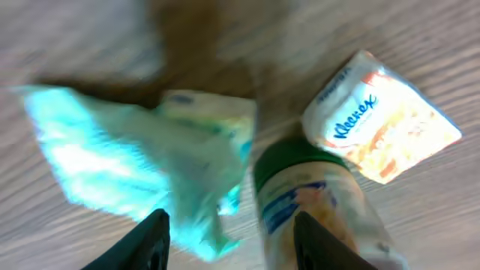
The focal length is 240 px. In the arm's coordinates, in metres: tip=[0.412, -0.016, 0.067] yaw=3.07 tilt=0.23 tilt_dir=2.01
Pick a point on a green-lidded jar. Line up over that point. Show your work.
Green-lidded jar: at (315, 196)
Going straight down, the gripper lands at: (229, 158)
Gap right in the image ≈ 0.043 m
Gap up in the image ≈ -0.015 m
Image right, in the arm's axes = (cos(yaw), sin(yaw)) = (cos(3.07), sin(3.07)) = (-0.997, 0.072)
Image up, in the arm's axes = (-sin(yaw), cos(yaw)) = (-0.072, -0.997)
Move = gap right · image right + gap up · image up = 0.043 · (-0.997, 0.072) + (-0.015) · (-0.072, -0.997) = (-0.042, 0.018) m
New position = tip + move = (0.412, -0.016) + (-0.042, 0.018) = (0.370, 0.002) m
Distance to move = √((-0.042)² + 0.018²) = 0.046 m
Already lined up (within 0.02 m)? 0.046 ≥ 0.02, so no
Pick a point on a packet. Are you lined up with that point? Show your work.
Packet: at (135, 157)
Going straight down, the gripper lands at: (229, 158)
Gap right in the image ≈ -0.045 m
Gap up in the image ≈ 0.008 m
Image right, in the arm's axes = (cos(yaw), sin(yaw)) = (cos(3.07), sin(3.07)) = (-0.997, 0.072)
Image up, in the arm's axes = (-sin(yaw), cos(yaw)) = (-0.072, -0.997)
Move = gap right · image right + gap up · image up = -0.045 · (-0.997, 0.072) + 0.008 · (-0.072, -0.997) = (0.044, -0.011) m
New position = tip + move = (0.412, -0.016) + (0.044, -0.011) = (0.456, -0.027) m
Distance to move = √(0.044² + (-0.011)²) = 0.045 m
Lined up (within 0.02 m)? 0.045 ≥ 0.02, so no
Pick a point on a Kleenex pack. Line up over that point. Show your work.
Kleenex pack: at (382, 119)
Going straight down, the gripper lands at: (229, 158)
Gap right in the image ≈ 0.081 m
Gap up in the image ≈ 0.016 m
Image right, in the arm's axes = (cos(yaw), sin(yaw)) = (cos(3.07), sin(3.07)) = (-0.997, 0.072)
Image up, in the arm's axes = (-sin(yaw), cos(yaw)) = (-0.072, -0.997)
Move = gap right · image right + gap up · image up = 0.081 · (-0.997, 0.072) + 0.016 · (-0.072, -0.997) = (-0.082, -0.010) m
New position = tip + move = (0.412, -0.016) + (-0.082, -0.010) = (0.330, -0.026) m
Distance to move = √((-0.082)² + (-0.010)²) = 0.083 m
Already lined up (within 0.02 m)? 0.083 ≥ 0.02, so no
